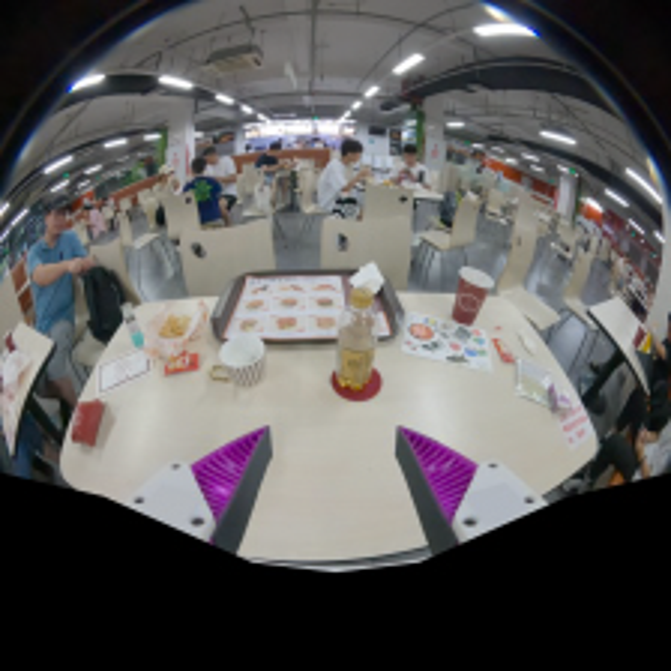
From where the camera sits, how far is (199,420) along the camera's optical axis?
0.376m

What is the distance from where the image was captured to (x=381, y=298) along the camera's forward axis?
2.127 ft

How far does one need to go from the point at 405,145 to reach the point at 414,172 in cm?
49.6

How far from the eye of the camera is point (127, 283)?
0.951 meters

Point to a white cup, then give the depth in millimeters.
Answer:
(241,354), 441 millimeters

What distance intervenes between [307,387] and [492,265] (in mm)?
3443

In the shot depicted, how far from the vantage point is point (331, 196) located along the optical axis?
7.133ft

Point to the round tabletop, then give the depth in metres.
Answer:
[316,480], 0.321 metres

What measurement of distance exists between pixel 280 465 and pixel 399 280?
826mm

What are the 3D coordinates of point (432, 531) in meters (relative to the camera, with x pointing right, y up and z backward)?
(0.035, -0.072, -0.069)

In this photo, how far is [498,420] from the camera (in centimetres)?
39.2

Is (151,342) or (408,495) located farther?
(151,342)

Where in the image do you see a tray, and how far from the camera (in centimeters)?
(301, 304), 62.2 centimeters

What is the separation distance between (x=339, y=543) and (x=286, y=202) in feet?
13.960

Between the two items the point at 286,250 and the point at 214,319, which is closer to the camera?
the point at 214,319

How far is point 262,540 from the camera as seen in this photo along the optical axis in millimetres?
244

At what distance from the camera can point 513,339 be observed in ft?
1.868

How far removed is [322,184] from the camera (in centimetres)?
215.5

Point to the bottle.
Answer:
[357, 354]

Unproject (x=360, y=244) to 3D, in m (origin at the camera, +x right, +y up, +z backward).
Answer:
(0.084, 0.316, -0.882)

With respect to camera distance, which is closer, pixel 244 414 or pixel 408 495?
pixel 408 495
